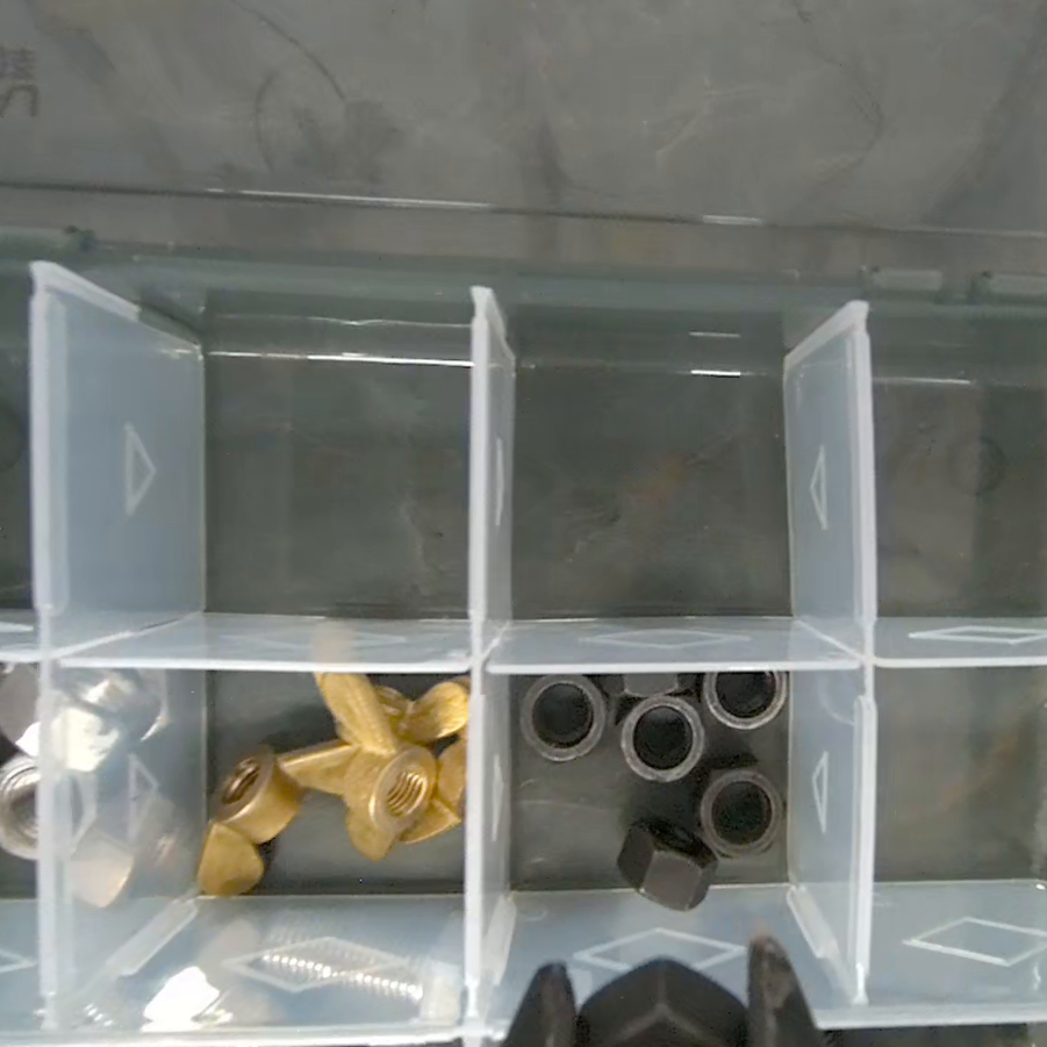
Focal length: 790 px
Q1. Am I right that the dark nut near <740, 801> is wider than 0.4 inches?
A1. yep

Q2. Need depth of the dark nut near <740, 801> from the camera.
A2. approximately 19.9 centimetres

